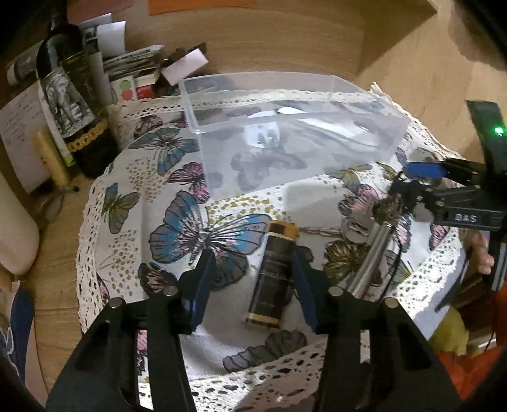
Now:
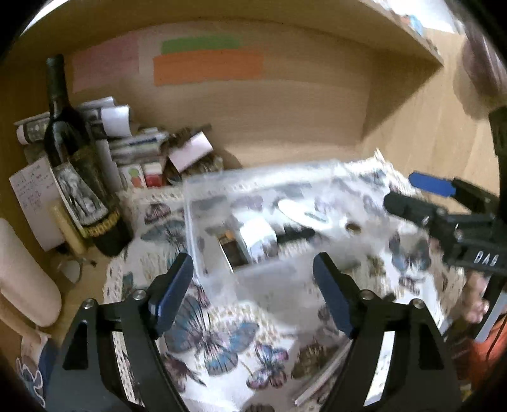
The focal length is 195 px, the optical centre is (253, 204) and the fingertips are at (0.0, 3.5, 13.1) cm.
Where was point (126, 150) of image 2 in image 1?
[119, 61]
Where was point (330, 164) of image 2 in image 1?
[327, 86]
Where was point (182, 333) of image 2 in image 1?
[173, 236]
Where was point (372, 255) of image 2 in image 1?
[381, 162]
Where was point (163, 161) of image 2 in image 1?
[156, 74]
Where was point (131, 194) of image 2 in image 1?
[121, 108]
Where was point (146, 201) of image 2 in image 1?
[136, 115]
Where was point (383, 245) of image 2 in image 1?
[391, 154]
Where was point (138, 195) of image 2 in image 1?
[128, 107]
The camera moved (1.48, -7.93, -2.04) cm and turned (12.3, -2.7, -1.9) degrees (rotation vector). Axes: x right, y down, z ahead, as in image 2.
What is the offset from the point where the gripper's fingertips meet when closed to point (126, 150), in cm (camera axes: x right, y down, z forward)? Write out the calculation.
In image 1: (119, 61)
Lens distortion: too large to triangulate
Estimated depth ≈ 22.2 cm
Right of the camera ≈ -17.7 cm
Down from the camera ≈ -7.6 cm
From the fingertips = (right, down, depth) − fingertips = (-17.7, -7.6, 22.2) − (0.0, 3.5, 13.1) = (-17.7, -11.1, 9.1) cm
Between the fingers? no
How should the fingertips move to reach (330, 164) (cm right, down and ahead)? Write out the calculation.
In image 1: (327, 86)
Lens distortion: too large to triangulate
Estimated depth ≈ 31.4 cm
Right of the camera ≈ 13.3 cm
Down from the camera ≈ -6.9 cm
From the fingertips = (right, down, depth) − fingertips = (13.3, -6.9, 31.4) − (0.0, 3.5, 13.1) = (13.3, -10.4, 18.3) cm
Between the fingers? no
